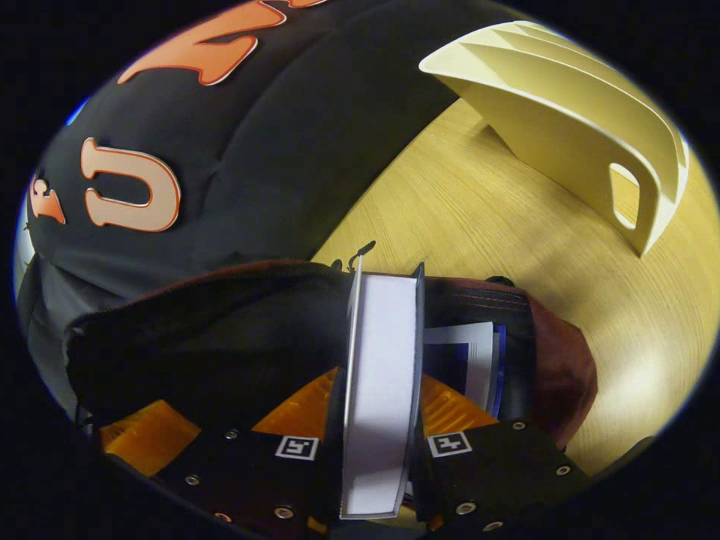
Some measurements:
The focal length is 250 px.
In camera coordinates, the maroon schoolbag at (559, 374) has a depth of 12.8 centimetres.
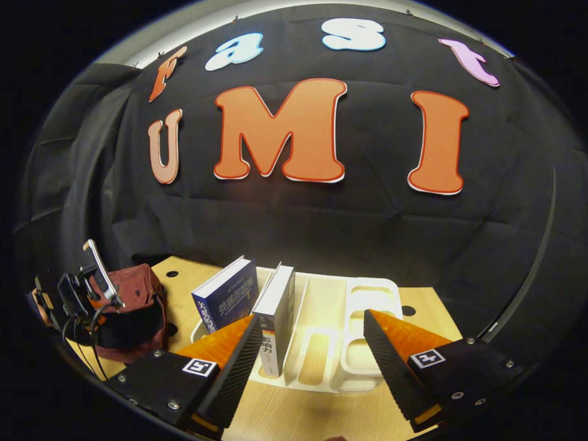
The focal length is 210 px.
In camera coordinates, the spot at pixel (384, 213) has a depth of 46.1 centimetres.
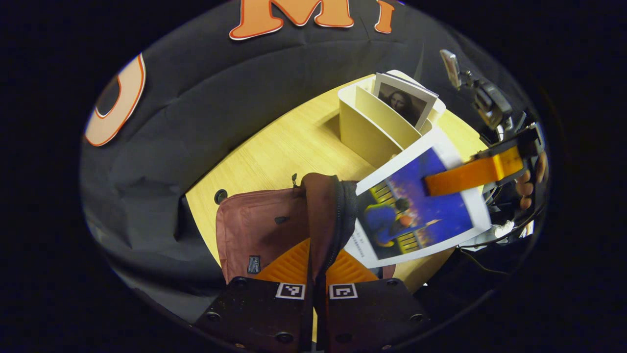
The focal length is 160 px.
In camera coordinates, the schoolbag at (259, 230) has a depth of 31.8 centimetres.
